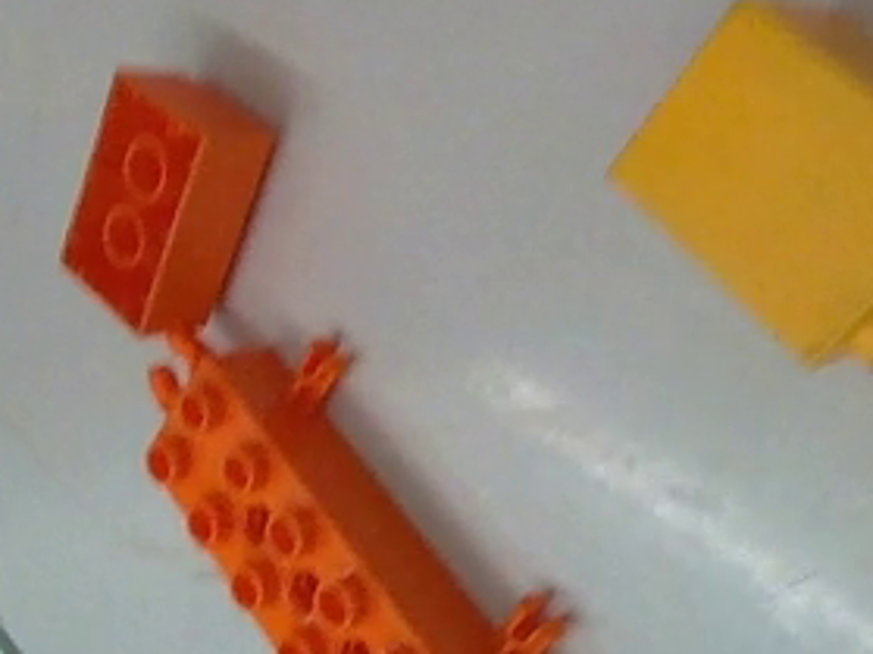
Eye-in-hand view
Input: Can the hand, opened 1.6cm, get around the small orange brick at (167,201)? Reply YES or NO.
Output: NO
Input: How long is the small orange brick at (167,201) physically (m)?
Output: 0.053m
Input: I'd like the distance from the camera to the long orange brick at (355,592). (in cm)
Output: 22.1cm
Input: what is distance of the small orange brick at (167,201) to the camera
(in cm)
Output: 25.5cm
